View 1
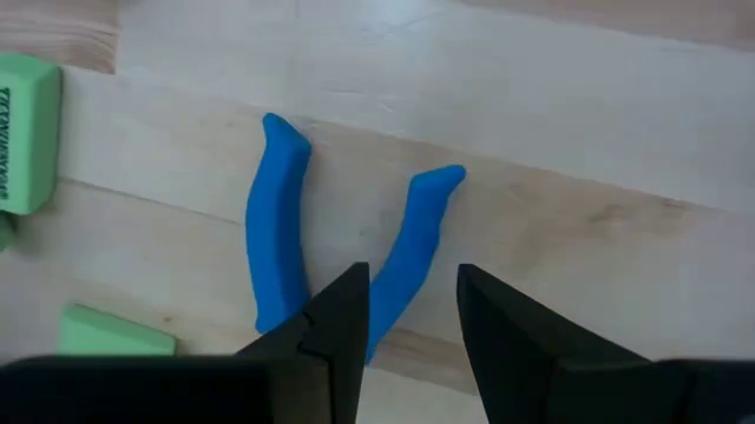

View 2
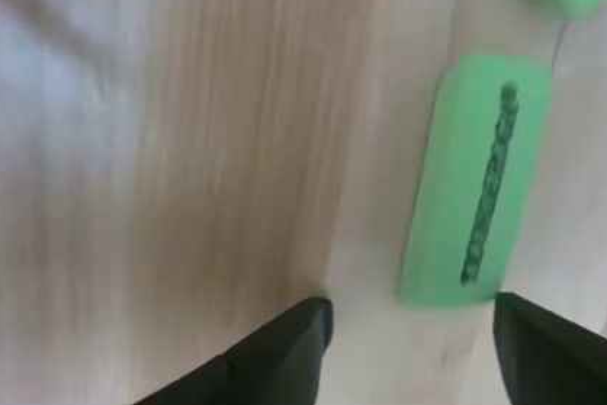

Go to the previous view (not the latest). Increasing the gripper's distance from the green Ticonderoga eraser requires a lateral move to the right.
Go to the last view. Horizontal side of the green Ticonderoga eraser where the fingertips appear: left
